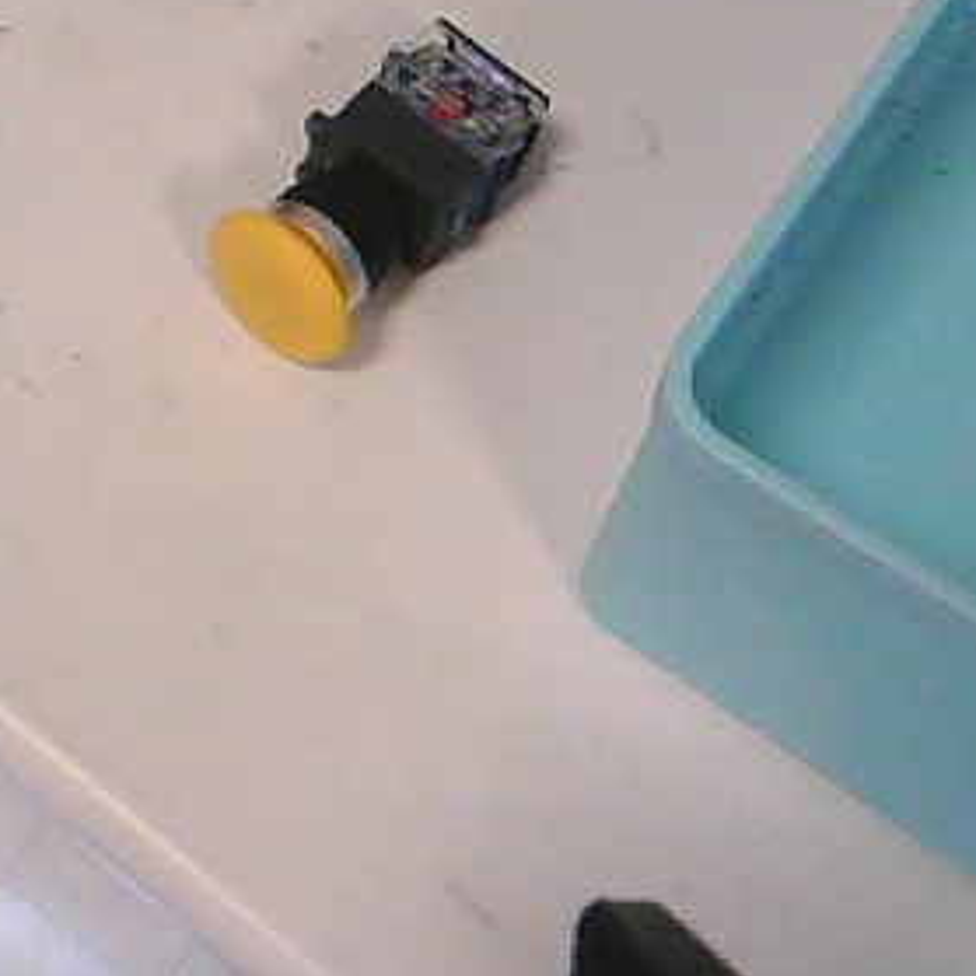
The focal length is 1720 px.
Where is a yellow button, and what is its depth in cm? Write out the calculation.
Pixel: (285, 285)
Edge pixels: (221, 223), (345, 347)
Size in the image = √((345 - 221)² + (347 - 223)²) = 175 px
True size ≈ 3.7 cm
Distance = focal length × true size / size in the image = 1720 × 3.7 / 175 = 36.4 cm
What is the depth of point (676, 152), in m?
0.42
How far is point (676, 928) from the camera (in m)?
0.11
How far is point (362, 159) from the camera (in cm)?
37.5
